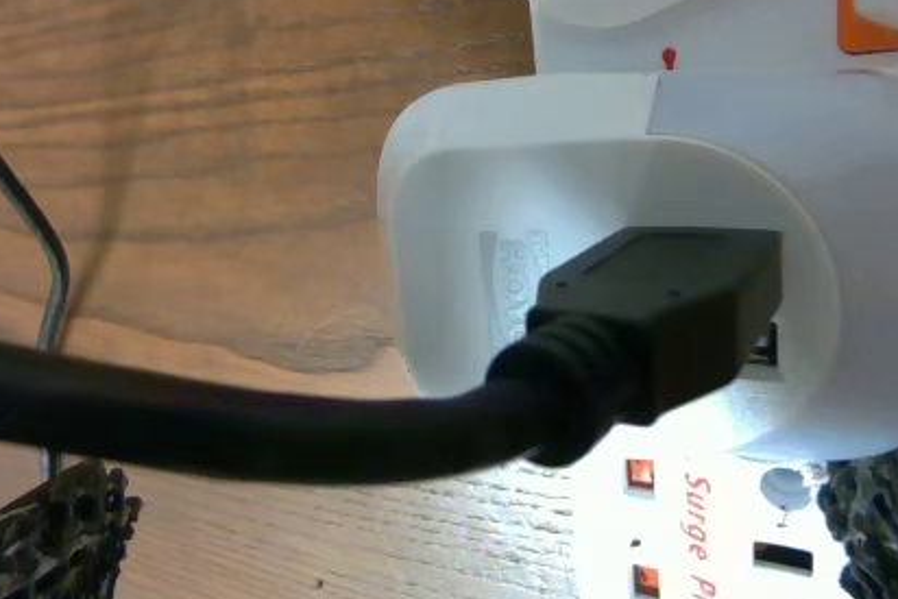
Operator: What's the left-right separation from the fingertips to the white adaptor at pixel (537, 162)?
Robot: Right by 10 millimetres.
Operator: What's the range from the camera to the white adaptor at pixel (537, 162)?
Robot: 79 millimetres.
